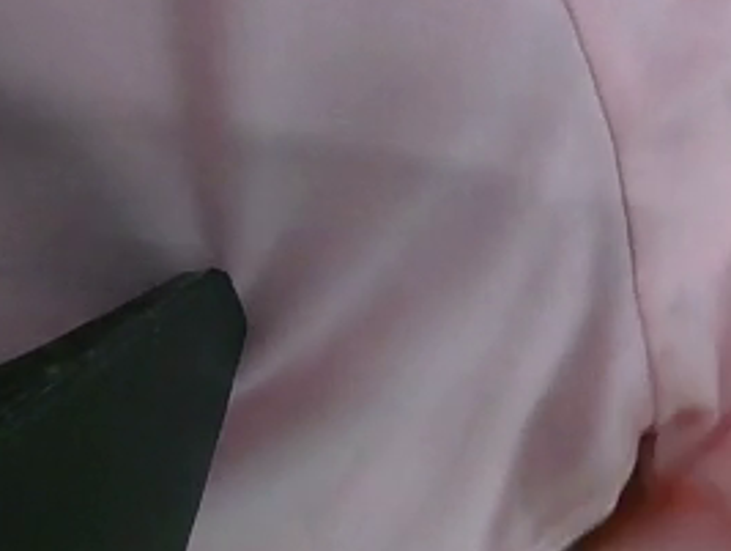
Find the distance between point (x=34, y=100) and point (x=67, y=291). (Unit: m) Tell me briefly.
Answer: Best guess: 0.026m.
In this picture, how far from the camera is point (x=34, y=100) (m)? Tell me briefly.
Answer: Close to 0.136m.
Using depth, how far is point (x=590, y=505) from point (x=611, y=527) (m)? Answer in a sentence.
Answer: That's roughly 0.018m.
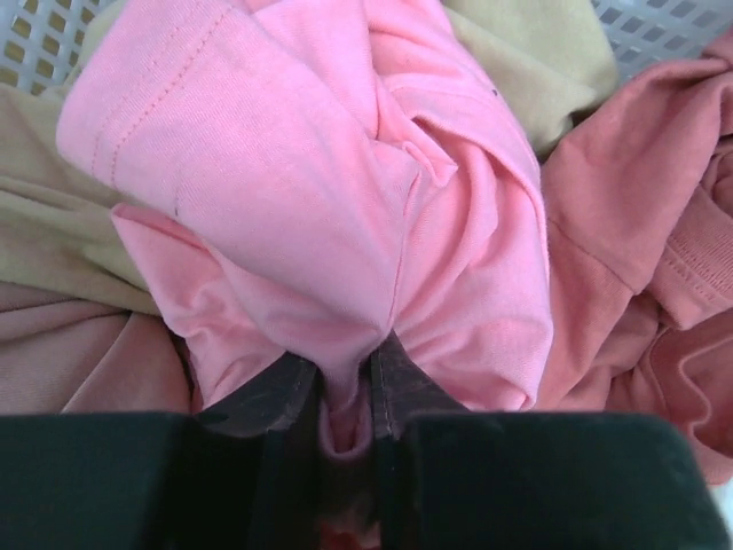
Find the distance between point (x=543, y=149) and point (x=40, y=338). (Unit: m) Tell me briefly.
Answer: Best guess: 0.178m.
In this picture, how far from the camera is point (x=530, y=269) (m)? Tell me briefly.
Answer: Close to 0.134m.
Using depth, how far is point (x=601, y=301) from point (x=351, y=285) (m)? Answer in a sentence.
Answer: That's roughly 0.107m.
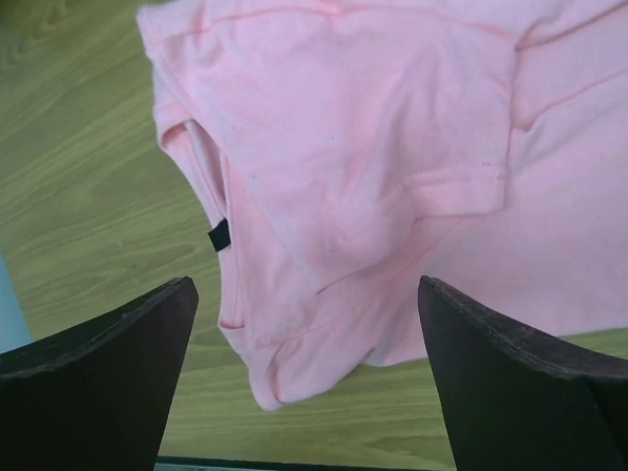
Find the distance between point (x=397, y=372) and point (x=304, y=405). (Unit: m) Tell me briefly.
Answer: Best guess: 0.079m.
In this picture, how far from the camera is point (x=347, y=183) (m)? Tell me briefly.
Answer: Close to 0.237m.
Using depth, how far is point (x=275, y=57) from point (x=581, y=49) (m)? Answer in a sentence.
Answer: That's roughly 0.161m.
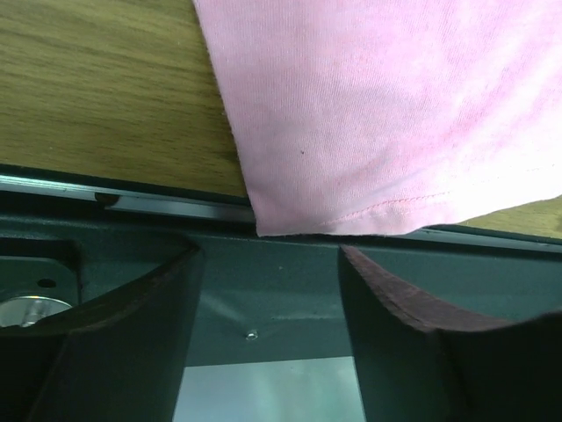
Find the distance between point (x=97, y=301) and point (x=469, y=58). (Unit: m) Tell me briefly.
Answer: Best guess: 0.127m.
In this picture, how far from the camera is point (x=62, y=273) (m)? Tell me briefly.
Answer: Close to 0.130m.
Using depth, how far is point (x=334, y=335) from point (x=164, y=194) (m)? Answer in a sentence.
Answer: That's roughly 0.161m.
